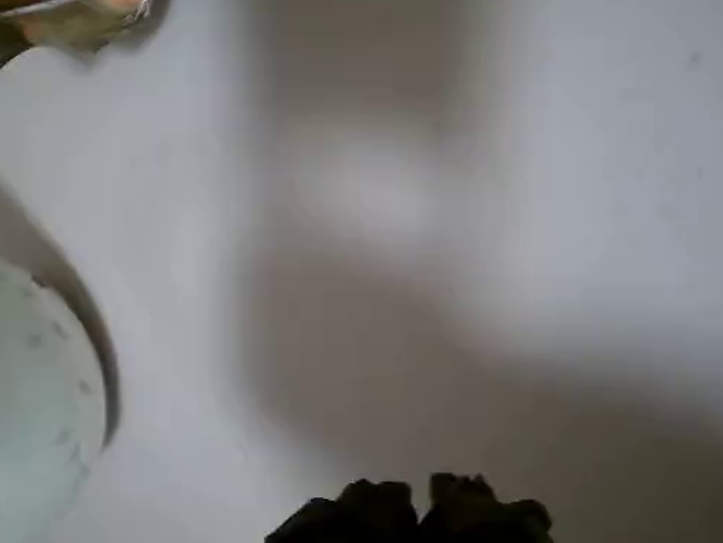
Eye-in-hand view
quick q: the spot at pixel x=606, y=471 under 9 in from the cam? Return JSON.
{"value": true}

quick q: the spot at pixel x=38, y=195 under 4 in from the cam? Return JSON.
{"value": false}

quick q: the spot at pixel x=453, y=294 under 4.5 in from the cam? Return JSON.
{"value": false}

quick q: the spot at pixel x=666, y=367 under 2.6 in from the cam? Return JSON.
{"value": false}

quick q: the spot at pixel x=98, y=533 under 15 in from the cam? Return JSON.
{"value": true}

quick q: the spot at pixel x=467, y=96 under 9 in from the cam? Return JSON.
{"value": true}

